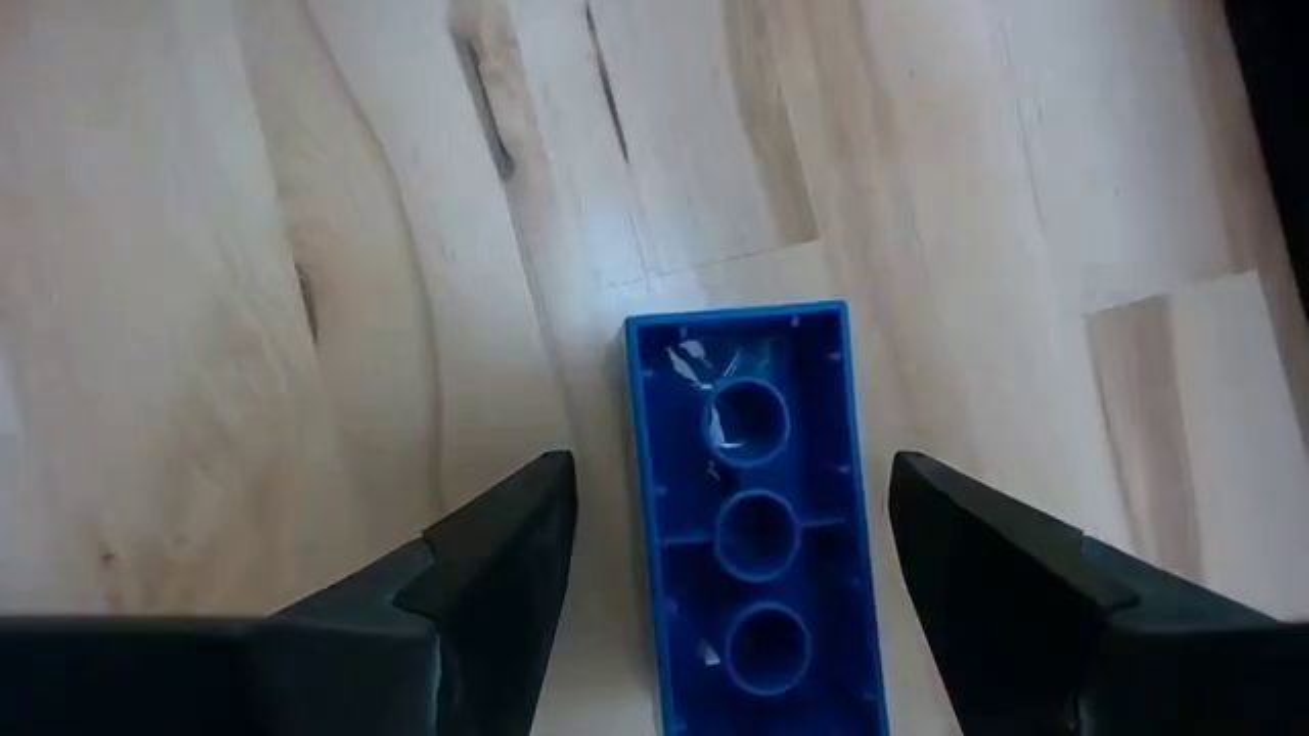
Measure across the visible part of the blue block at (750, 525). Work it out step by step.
Real size ≈ 3.1 cm
Opposite edges: (645, 536), (863, 515)
Size in the image = √((863 - 645)² + (536 - 515)²) = 219 px
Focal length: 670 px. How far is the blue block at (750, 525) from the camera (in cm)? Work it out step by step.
Distance = focal length · real size / size in the image = 670 · 3.1 / 219 = 9.5 cm
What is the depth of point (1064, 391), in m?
0.124
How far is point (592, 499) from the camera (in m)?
0.111
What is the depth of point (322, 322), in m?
0.106
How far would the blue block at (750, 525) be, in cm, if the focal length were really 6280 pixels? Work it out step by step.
Distance = focal length · real size / size in the image = 6280 · 3.1 / 219 = 88.9 cm
